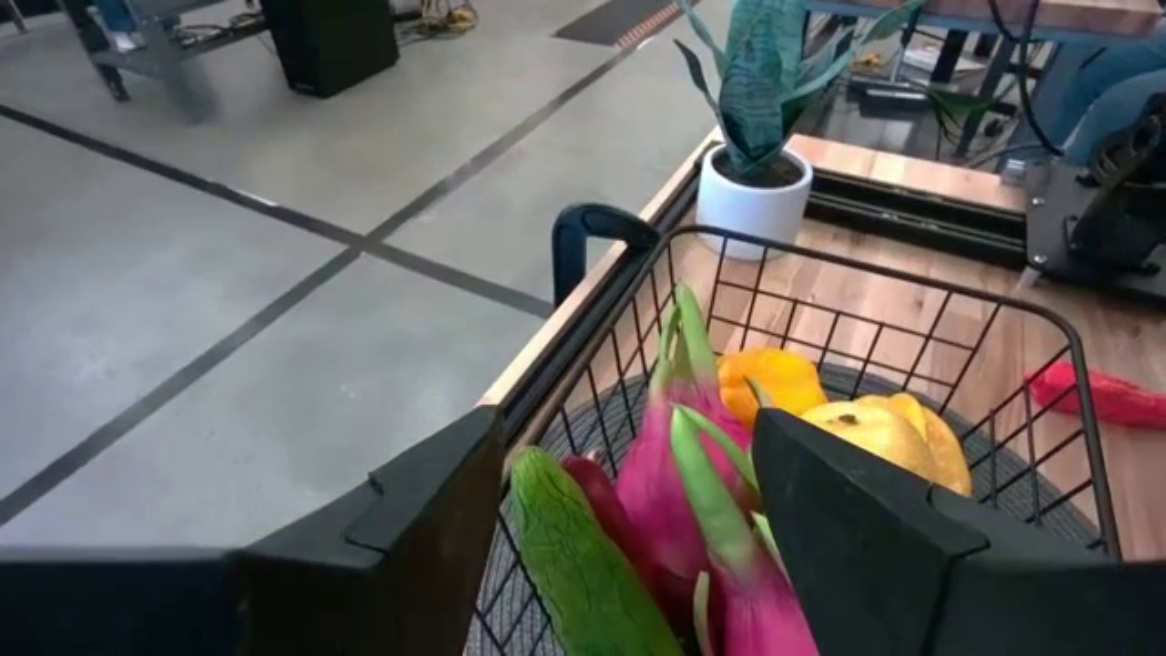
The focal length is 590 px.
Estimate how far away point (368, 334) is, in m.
1.666
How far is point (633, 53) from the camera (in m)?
3.239
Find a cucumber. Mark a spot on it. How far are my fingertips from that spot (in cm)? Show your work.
Where the fingertips would meet: pixel (641, 436), depth ≈ 11.0 cm
Cucumber: pixel (574, 545), depth ≈ 22.7 cm
Forward = object depth - fingertip depth = 22.7 - 11.0 = 11.7 cm
Right of the fingertips ≈ -1.5 cm
Down from the fingertips ≈ 6.3 cm
Total distance = sqrt(forward^2 + right^2 + down^2) = sqrt(11.7^2 + (-1.5)^2 + 6.3^2) = 13.4 cm
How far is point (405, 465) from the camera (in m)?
0.079
